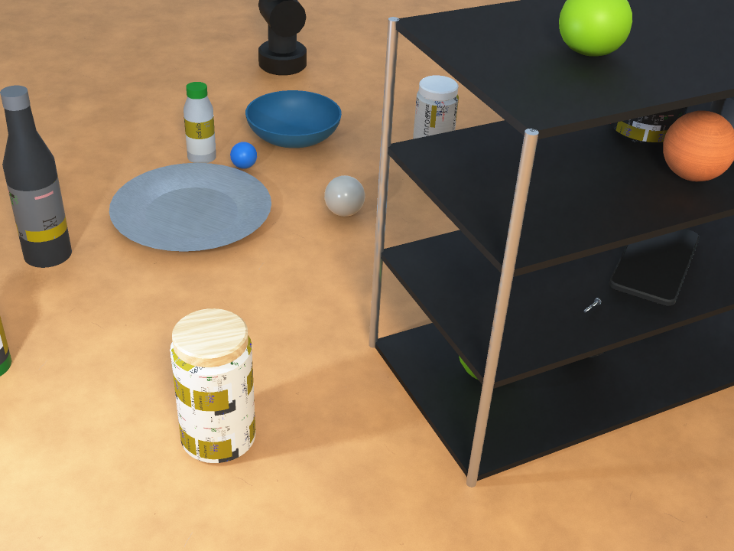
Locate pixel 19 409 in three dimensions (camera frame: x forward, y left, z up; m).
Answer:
(0.978, 0.369, -0.143)

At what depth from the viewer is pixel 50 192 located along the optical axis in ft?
3.67

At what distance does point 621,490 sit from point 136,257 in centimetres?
66.3

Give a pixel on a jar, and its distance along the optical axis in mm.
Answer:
(213, 385), 859 mm

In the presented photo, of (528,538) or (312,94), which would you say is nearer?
(528,538)

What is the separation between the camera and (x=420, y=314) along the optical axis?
113.0 cm

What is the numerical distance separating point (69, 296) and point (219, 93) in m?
0.57

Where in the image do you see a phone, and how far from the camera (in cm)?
(655, 266), 98.3 cm

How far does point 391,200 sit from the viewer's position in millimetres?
1331

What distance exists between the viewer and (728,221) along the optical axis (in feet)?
3.52

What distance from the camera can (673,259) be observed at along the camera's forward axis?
995 mm

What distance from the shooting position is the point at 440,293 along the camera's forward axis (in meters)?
0.94

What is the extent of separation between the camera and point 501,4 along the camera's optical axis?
88.0 cm

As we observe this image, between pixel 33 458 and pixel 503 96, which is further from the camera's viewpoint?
pixel 33 458

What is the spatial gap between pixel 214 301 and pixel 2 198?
385mm

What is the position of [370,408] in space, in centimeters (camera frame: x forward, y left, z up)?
(100.2, -0.4, -14.4)

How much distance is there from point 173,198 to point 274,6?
0.45m

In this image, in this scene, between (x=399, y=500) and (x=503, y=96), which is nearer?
(x=503, y=96)

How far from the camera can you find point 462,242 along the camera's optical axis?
3.334 feet
